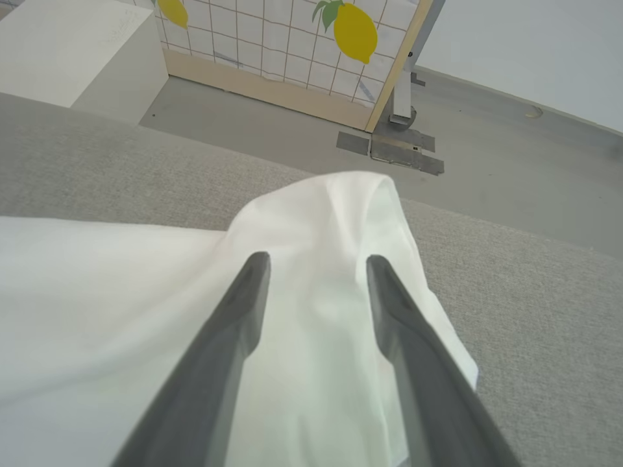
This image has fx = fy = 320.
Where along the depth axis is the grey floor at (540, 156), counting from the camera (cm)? 82.4 cm
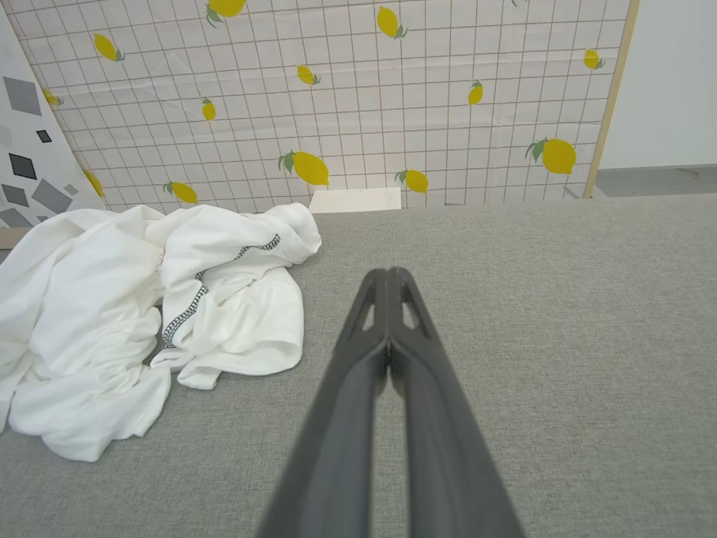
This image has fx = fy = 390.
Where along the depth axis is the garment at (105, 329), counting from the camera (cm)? 26.9 cm
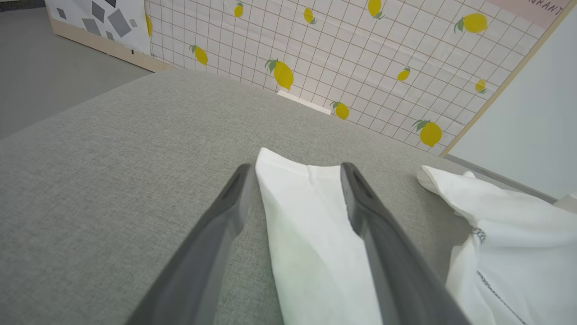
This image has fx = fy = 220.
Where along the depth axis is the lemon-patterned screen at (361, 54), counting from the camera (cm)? 71.3 cm
